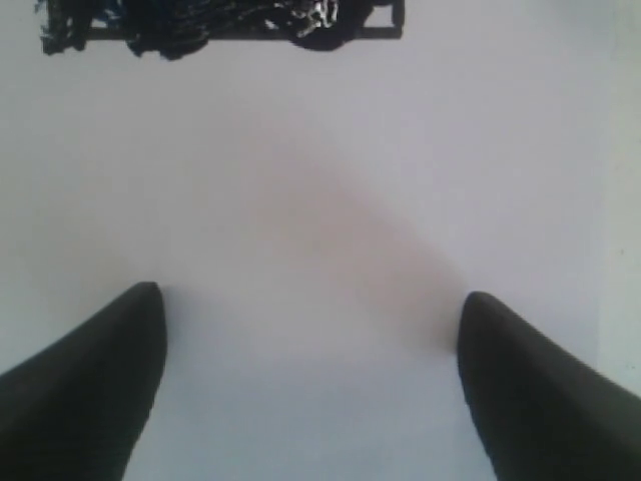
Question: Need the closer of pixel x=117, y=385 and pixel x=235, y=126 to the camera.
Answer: pixel x=117, y=385

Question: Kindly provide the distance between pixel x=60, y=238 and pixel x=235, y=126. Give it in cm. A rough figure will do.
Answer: 5 cm

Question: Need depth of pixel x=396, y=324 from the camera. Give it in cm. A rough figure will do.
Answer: 12 cm

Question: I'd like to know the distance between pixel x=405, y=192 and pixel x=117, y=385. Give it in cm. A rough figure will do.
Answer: 8 cm

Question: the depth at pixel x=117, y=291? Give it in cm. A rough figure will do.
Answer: 12 cm

